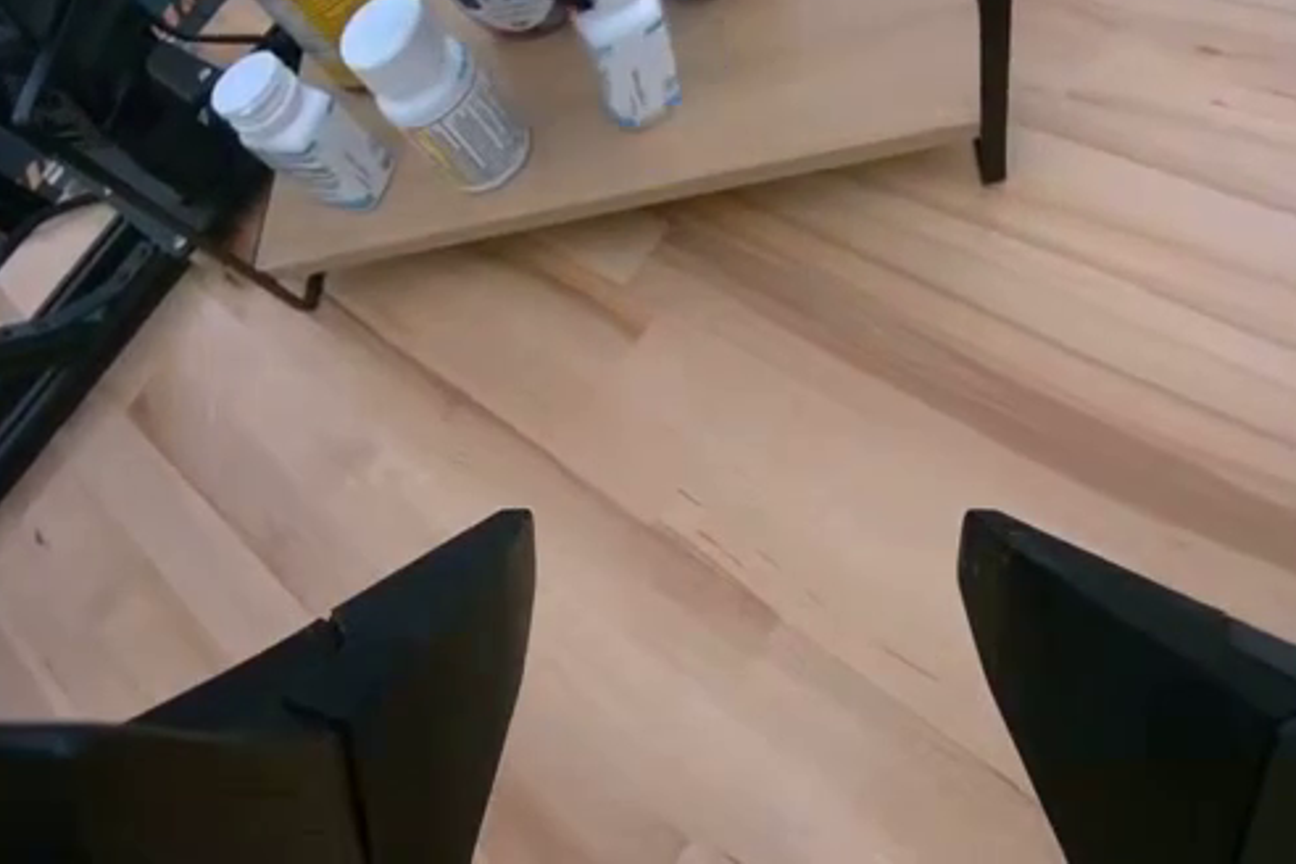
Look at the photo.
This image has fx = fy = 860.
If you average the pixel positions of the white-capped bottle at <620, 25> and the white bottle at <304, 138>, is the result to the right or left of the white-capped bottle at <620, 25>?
Left
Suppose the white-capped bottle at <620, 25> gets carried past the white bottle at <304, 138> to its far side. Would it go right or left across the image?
Left
